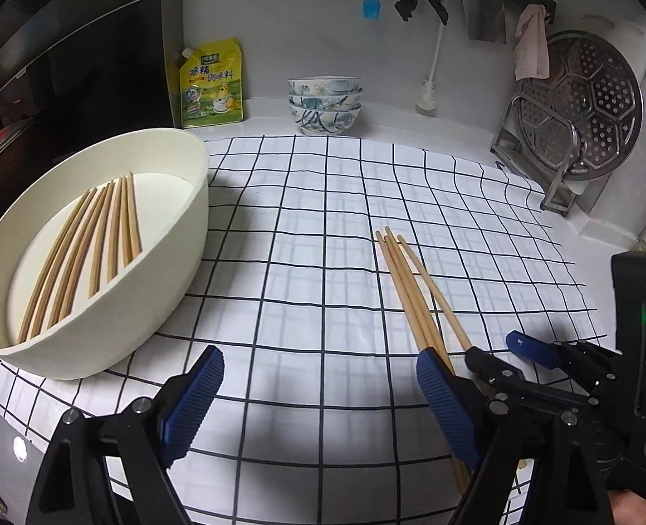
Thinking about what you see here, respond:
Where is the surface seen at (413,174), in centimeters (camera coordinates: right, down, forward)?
(12.6, -12.5, 36.1)

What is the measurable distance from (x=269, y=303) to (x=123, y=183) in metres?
0.247

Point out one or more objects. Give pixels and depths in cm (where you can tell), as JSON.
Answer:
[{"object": "rack", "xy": [580, 111]}, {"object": "yellow seasoning pouch", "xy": [211, 84], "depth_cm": 41.7}, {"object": "checked cloth", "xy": [321, 243], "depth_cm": 25.5}, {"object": "dark stove", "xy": [49, 84]}, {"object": "cream oval basin", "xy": [176, 261], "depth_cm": 16.1}]

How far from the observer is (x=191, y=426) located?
72 mm

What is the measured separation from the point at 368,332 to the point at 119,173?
1.139 feet

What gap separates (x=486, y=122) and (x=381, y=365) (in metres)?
0.579

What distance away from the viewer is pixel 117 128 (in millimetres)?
401

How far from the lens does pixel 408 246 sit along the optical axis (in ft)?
0.855

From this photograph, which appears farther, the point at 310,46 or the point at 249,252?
the point at 310,46

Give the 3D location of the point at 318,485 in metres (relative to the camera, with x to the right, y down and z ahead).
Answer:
(-0.002, 0.126, 0.120)

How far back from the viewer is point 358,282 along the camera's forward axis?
227 mm

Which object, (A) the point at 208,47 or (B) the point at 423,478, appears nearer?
(B) the point at 423,478

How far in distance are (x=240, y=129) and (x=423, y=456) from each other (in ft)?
1.702

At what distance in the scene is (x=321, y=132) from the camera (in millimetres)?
400

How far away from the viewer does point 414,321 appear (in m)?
0.203

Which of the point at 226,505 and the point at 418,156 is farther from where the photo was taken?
the point at 418,156

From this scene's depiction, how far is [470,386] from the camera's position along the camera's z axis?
0.079 m

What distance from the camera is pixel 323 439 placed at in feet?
0.464
